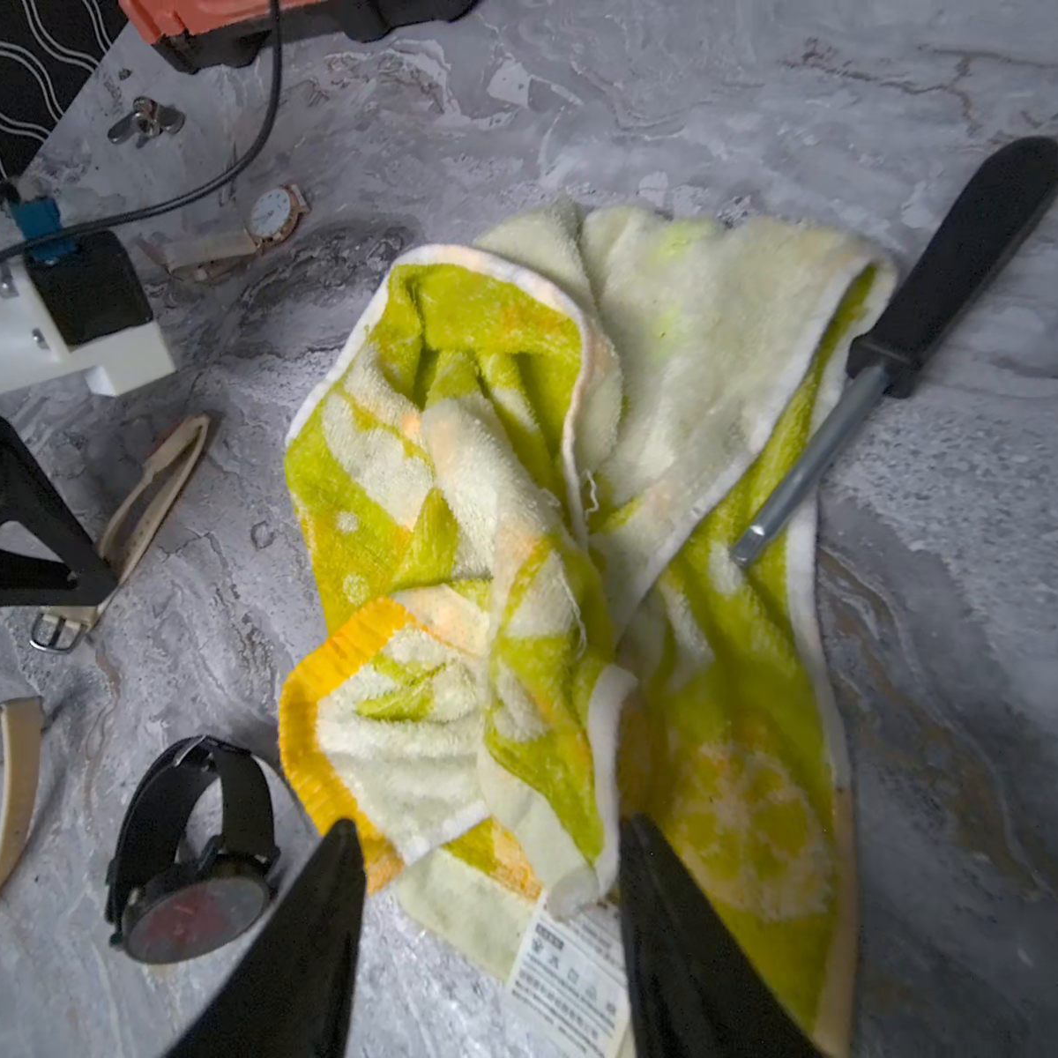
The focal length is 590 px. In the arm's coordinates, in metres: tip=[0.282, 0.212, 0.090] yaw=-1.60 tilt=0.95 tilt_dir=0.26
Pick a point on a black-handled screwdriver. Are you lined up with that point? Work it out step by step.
Black-handled screwdriver: pixel (955, 274)
Going straight down, the gripper lands at: (590, 839)
Gap right in the image: about 0.114 m
Gap up in the image: about 0.135 m
Image right, in the arm's axes = (cos(yaw), sin(yaw)) = (cos(-1.60), sin(-1.60)) = (-0.029, -1.000)
Image up, in the arm's axes = (-sin(yaw), cos(yaw)) = (1.000, -0.029)
Move = gap right * image right + gap up * image up = 0.114 * (-0.029, -1.000) + 0.135 * (1.000, -0.029) = (0.132, -0.118) m
Goal = tip + move = (0.282, 0.212) + (0.132, -0.118) = (0.414, 0.094) m
Length of the move = sqrt(0.132^2 + (-0.118)^2) = 0.177 m
Lined up (within 0.02 m)? 0.177 >= 0.02, so no
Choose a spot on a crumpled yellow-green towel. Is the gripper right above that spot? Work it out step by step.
Crumpled yellow-green towel: pixel (543, 513)
Going straight down, the gripper lands at: (590, 839)
Gap right in the image: about -0.003 m
Gap up in the image: about 0.077 m
Image right, in the arm's axes = (cos(yaw), sin(yaw)) = (cos(-1.60), sin(-1.60)) = (-0.029, -1.000)
Image up, in the arm's axes = (-sin(yaw), cos(yaw)) = (1.000, -0.029)
Move = gap right * image right + gap up * image up = -0.003 * (-0.029, -1.000) + 0.077 * (1.000, -0.029) = (0.077, 0.001) m
Goal = tip + move = (0.282, 0.212) + (0.077, 0.001) = (0.359, 0.213) m
Length of the move = sqrt(0.077^2 + 0.001^2) = 0.077 m
Lined up (within 0.02 m)? 0.077 >= 0.02, so no
